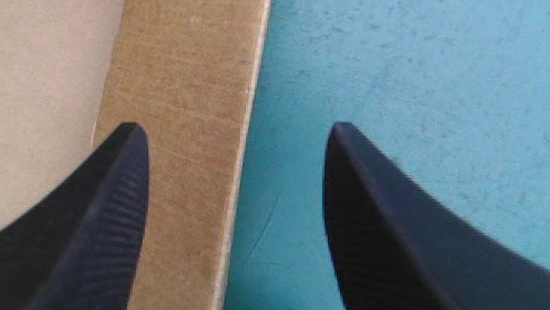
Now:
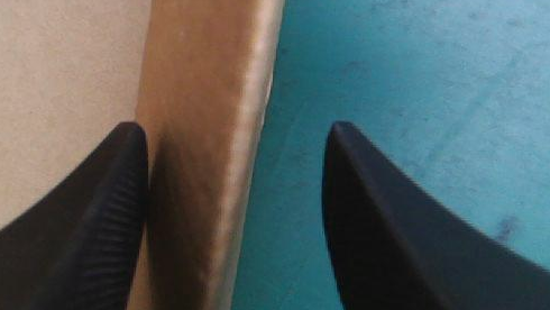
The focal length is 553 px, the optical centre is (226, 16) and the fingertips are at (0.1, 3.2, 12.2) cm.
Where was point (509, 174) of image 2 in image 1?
[390, 131]
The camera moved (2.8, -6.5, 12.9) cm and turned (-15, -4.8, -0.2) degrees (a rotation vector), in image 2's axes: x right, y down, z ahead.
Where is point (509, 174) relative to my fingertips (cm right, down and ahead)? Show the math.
In image 1: (390, 131)
Lens distortion: small
Without the rotation = (390, 131) rotated by (15, 4.8, 0.2) degrees = (438, -14)
Disparity in y = -14 - 174 = -188 px
Pixels from centre = -14 - 16 = -30 px
Depth = (focal length · move down - pixels from centre · move ahead) / disparity = (553 · (-6.5) - (-30) · 12.9) / (-188) = (-3594.5 - (-387)) / (-188) = -3207.5 / (-188) = 17.1 cm
Right of the camera = (x - centre x) · depth / focal length = (509 - 226) · 17.1 / 553 = 8.8 cm
Down from the camera = (y - centre y) · depth / focal length = (174 - 16) · 17.1 / 553 = 4.9 cm
Offset = (right, down, depth) - fingertips = (8.8, 4.9, 17.1) - (0.1, 3.2, 12.2) = (8.7, 1.7, 4.9) cm
Would closing now pinch that exact spot? no
